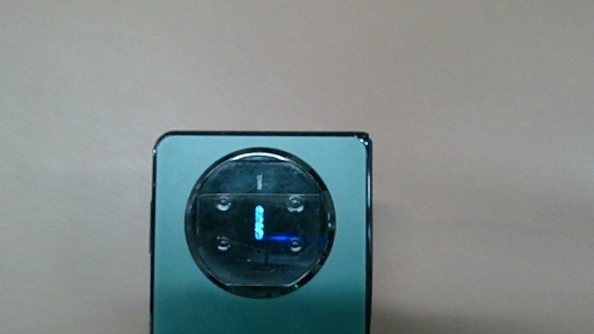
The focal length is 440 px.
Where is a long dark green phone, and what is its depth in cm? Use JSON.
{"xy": [262, 255], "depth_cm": 13.7}
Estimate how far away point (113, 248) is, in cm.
21.7
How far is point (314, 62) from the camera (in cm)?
23.2
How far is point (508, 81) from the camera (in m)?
0.238
